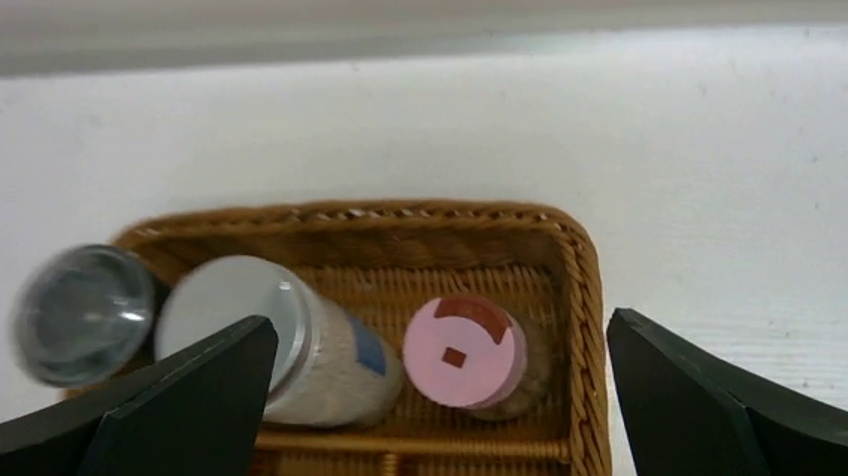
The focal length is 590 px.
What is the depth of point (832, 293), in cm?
33.6
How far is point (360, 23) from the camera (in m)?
0.459
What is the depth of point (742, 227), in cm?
35.7
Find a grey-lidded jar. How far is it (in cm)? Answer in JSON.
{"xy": [76, 314], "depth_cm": 24.5}
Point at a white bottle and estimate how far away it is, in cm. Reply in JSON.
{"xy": [226, 294], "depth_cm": 21.8}
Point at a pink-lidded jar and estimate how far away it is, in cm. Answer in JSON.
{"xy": [460, 354], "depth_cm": 23.9}
